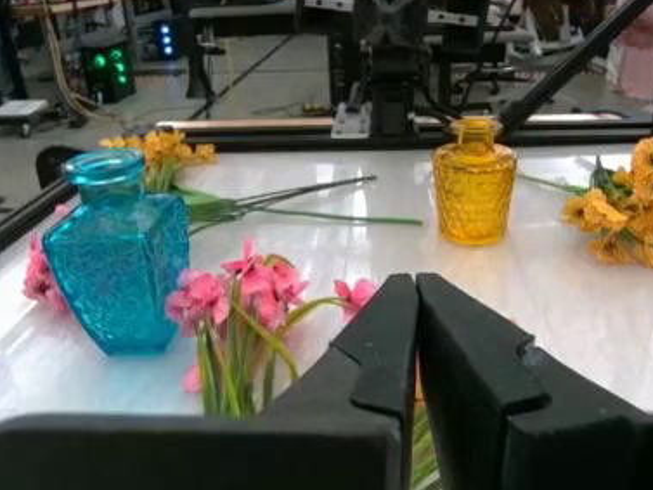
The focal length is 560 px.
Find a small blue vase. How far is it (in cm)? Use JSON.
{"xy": [116, 272], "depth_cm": 32.9}
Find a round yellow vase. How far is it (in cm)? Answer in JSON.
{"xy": [473, 193], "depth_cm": 46.7}
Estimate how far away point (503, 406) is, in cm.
6.1
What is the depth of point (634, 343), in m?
0.360
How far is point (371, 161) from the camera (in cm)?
69.8
